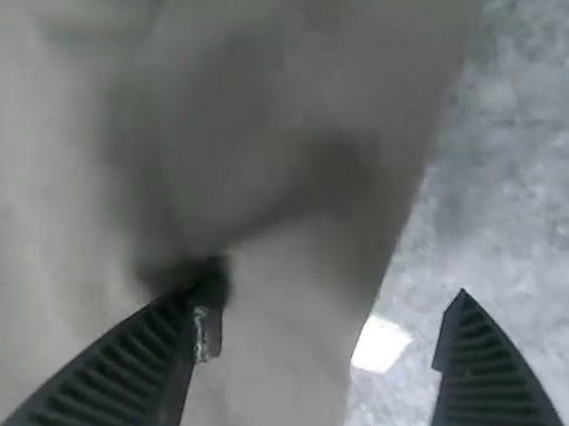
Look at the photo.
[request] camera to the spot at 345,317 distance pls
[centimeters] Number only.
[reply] 14.3
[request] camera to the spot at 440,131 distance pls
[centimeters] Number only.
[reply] 12.2
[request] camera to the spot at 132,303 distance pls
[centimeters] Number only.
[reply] 13.2
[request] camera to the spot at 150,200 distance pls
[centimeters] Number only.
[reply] 12.2
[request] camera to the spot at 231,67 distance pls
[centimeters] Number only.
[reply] 11.0
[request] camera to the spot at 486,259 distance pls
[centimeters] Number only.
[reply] 13.6
